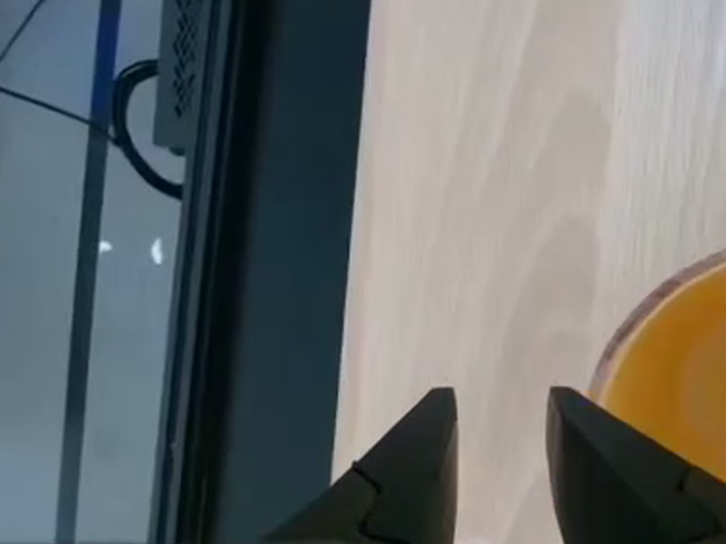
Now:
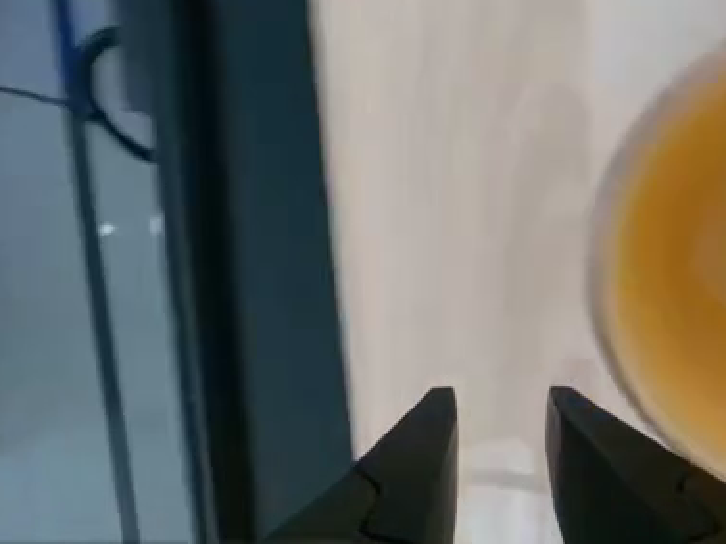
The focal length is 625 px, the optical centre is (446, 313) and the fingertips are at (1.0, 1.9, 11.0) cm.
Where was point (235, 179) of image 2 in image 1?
[256, 236]
